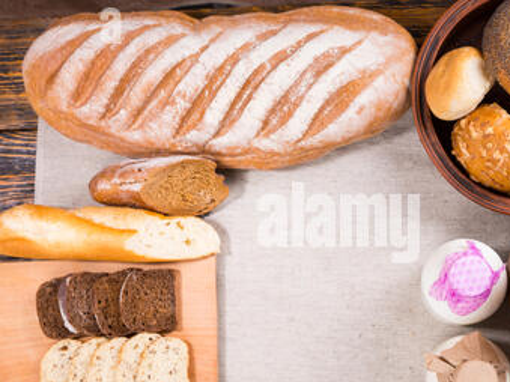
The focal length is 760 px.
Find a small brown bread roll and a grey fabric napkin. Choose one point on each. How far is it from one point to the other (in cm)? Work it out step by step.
Small brown bread roll: pixel (161, 185), depth ≈ 74.6 cm
Grey fabric napkin: pixel (366, 300), depth ≈ 77.8 cm
Gap across the image ≈ 23.3 cm
Depth gap = 77.8 − 74.6 = 3.2 cm
Straight-line distance = √(gap across the image² + depth gap²) = √(23.3² + 3.2²) = 23.5 cm
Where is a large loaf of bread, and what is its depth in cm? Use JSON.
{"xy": [221, 81], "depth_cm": 73.9}
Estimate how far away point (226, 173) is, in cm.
78.8
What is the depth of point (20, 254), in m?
0.77
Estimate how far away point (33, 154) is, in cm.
81.8
